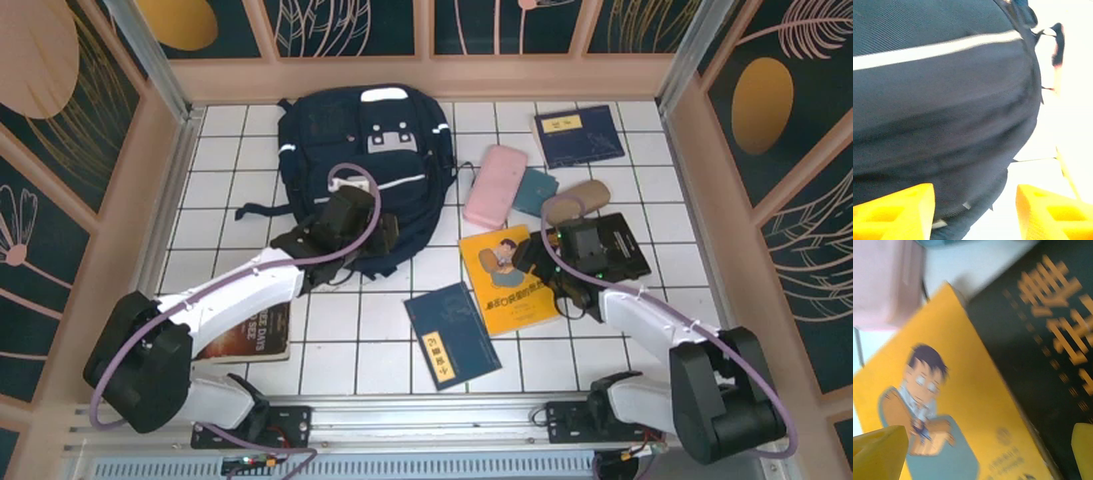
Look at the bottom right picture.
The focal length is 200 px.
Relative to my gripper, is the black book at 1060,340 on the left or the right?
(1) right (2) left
1
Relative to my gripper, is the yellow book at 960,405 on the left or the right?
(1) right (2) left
2
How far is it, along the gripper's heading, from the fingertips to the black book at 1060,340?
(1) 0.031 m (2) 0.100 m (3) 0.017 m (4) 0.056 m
1
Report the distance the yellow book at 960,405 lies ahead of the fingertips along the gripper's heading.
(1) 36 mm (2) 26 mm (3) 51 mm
1
